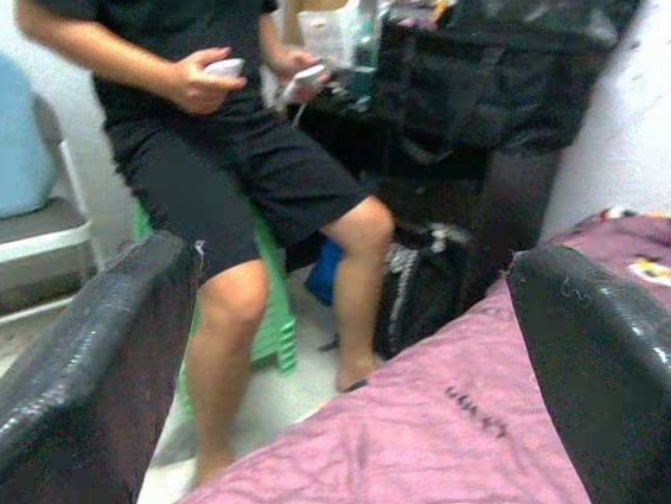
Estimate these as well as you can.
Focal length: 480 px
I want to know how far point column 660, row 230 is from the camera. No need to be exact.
Depth: 112cm.

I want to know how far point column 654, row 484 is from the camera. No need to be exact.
Depth: 7cm.

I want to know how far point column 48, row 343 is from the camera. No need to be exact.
Depth: 6cm.

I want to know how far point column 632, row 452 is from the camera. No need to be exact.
Depth: 7cm.

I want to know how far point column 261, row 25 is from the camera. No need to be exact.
Depth: 103cm.

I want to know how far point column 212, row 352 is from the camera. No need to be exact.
Depth: 86cm.

